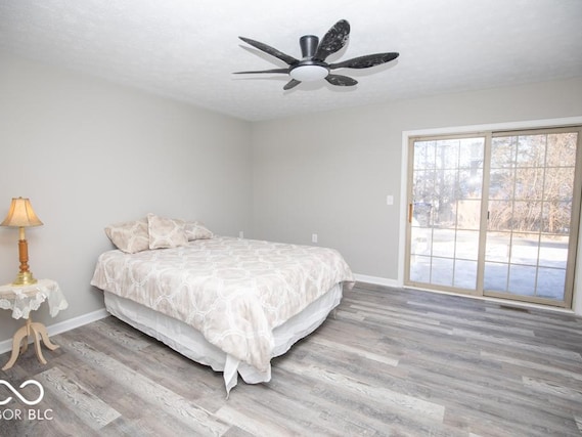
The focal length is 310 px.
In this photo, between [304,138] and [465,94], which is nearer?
[465,94]

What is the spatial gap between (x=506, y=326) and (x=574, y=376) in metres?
0.78

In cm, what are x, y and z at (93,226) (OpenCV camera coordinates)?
(-199, 8, 309)

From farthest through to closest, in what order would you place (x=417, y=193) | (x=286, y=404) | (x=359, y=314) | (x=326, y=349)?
1. (x=417, y=193)
2. (x=359, y=314)
3. (x=326, y=349)
4. (x=286, y=404)

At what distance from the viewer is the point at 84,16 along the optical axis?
199 centimetres

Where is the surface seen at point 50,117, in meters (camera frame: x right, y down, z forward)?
(-2.15, -0.90, 2.73)

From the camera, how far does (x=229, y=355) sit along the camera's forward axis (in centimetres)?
201

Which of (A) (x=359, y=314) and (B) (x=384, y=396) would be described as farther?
(A) (x=359, y=314)

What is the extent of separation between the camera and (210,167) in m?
4.42

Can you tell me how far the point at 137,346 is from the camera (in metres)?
2.59

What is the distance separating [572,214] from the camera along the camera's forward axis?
3338 mm

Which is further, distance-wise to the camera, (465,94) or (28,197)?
(465,94)

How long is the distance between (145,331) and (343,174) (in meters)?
3.13

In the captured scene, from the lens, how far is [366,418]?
5.90 feet

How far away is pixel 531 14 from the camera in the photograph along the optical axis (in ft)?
6.66

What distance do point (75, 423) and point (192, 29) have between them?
2.59 m

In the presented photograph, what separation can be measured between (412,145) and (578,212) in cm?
184

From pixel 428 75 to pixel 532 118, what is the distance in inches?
51.6

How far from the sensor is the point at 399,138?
4030 mm

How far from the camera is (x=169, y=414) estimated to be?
181cm

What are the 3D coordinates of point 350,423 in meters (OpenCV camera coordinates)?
(0.33, 1.16, 1.76)

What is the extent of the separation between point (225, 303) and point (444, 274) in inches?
123

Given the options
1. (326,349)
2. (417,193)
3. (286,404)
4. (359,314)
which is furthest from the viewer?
(417,193)
